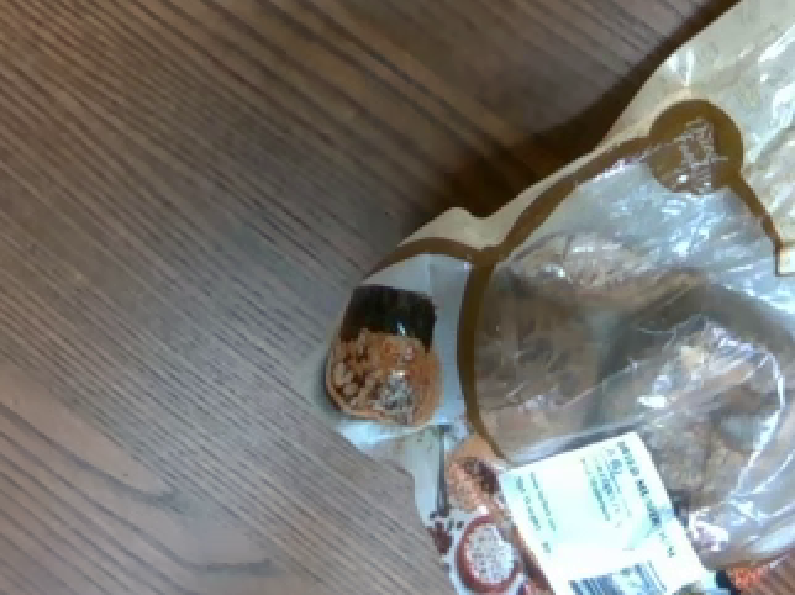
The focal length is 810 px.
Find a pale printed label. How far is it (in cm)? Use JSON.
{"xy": [603, 536], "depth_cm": 20.8}
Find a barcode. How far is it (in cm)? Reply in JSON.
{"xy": [625, 581], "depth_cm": 20.8}
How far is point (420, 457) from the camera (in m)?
0.21
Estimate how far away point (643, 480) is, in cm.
20.5
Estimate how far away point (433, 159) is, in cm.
22.4
